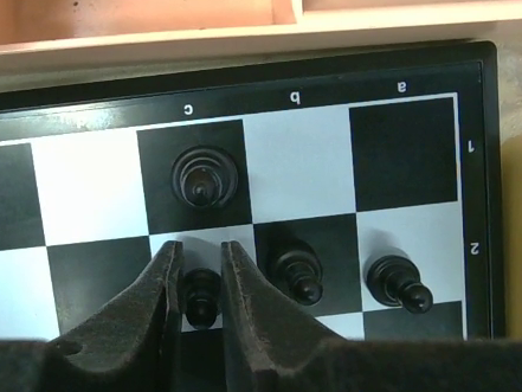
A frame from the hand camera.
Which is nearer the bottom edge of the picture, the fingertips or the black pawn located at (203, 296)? The black pawn located at (203, 296).
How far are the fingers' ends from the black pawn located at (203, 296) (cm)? About 1.3 centimeters.
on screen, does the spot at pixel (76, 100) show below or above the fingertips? Above.
